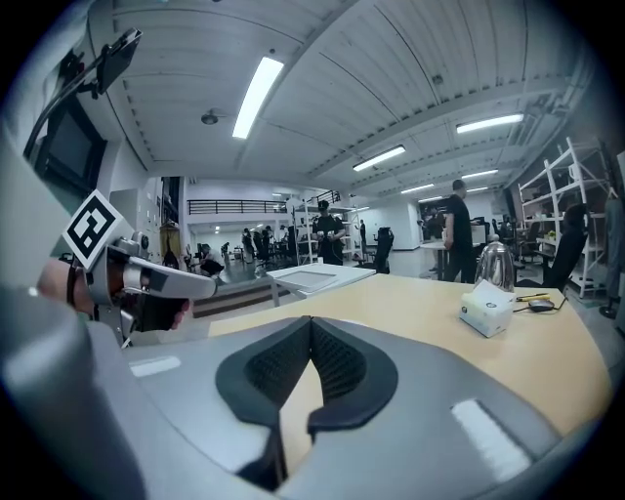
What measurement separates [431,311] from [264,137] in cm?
297.2

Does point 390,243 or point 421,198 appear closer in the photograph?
point 390,243

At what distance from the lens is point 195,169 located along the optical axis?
2.369m

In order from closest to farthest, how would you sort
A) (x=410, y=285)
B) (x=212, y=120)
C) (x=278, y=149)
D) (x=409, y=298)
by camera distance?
(x=409, y=298) < (x=410, y=285) < (x=212, y=120) < (x=278, y=149)

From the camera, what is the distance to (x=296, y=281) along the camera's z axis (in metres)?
0.967

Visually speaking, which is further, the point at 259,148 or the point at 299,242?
the point at 299,242

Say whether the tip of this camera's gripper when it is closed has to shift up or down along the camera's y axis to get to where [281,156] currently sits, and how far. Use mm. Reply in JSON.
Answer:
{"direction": "up", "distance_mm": 1935}

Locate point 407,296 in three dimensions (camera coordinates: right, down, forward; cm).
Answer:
(39.2, 21.3, 53.4)

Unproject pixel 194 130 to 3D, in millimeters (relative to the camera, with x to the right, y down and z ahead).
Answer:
(-1780, -1731, 1540)

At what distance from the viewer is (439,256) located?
1925mm

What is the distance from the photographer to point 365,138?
2.387 metres

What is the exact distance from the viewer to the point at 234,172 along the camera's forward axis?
288.3 cm

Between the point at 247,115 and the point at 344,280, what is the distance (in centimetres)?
192.5

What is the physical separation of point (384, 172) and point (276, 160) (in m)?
3.093

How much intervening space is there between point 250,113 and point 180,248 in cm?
301.8

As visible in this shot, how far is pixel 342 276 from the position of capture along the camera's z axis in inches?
38.12

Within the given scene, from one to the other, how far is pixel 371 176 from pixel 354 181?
56.6 centimetres

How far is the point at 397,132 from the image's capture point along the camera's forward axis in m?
1.913

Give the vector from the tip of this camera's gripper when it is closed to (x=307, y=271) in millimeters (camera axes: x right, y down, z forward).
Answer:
(-39, 166, 1084)

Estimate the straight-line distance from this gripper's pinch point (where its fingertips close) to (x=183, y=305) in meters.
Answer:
0.162

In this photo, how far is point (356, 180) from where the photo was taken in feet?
14.771

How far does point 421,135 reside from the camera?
6.928 ft

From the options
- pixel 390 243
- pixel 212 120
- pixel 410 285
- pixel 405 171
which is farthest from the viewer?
pixel 405 171

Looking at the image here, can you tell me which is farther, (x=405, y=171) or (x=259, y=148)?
(x=405, y=171)

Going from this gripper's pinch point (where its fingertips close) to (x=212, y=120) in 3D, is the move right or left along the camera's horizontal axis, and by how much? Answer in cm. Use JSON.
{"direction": "left", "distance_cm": 111.1}

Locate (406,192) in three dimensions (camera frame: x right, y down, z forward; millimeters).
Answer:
(3260, -1811, 4503)

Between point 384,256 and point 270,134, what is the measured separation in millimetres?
2719
